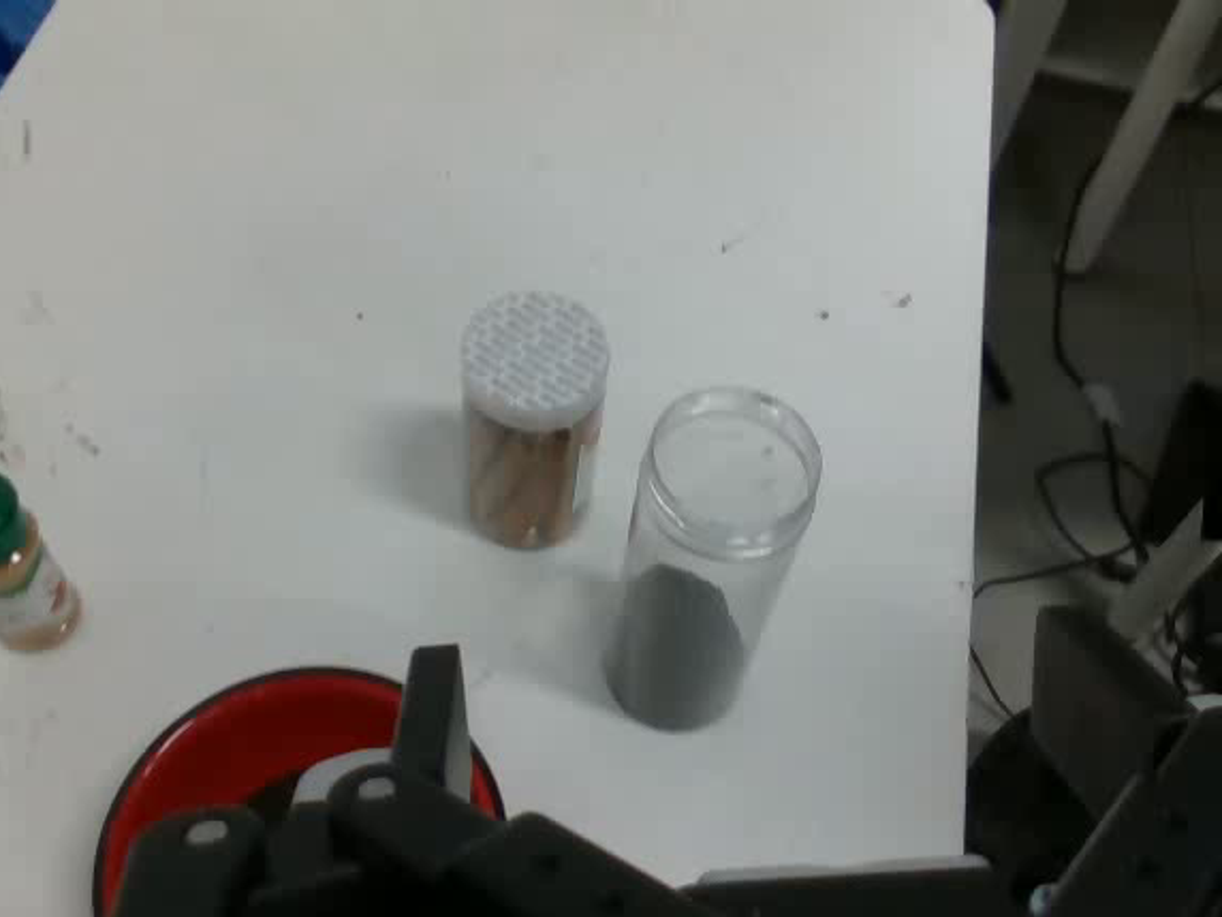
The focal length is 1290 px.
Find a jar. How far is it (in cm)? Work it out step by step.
Location: (731, 471)
Opposite edges: (630, 543), (785, 574)
Size in pixels = sqrt((785 - 630)^2 + (574 - 543)^2) = 158 px
Real size: about 5.9 cm
Depth = focal length * real size / size in pixels = 1290 * 5.9 / 158 = 48.2 cm
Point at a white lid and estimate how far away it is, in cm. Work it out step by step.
Location: (535, 351)
Opposite edges: (462, 362), (607, 362)
Size in pixels = 607 - 462 = 145 px
Real size: about 6.1 cm
Depth = focal length * real size / size in pixels = 1290 * 6.1 / 145 = 54.3 cm
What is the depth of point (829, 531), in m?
0.645
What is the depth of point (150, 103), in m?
0.781
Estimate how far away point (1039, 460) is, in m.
1.336
